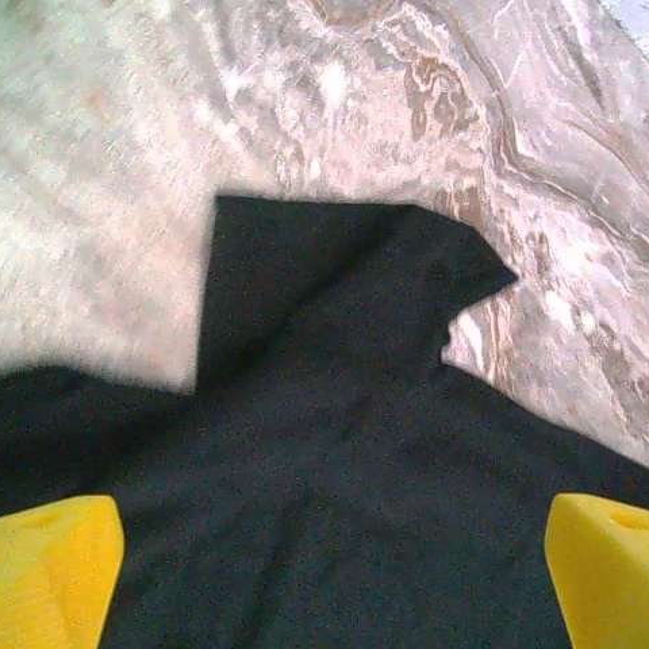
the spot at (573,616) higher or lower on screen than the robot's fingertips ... lower
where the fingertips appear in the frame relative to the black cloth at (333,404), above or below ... below
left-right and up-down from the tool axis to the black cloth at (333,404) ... right: 0.1 centimetres and down: 8.8 centimetres
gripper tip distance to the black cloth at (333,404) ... 19.0 centimetres
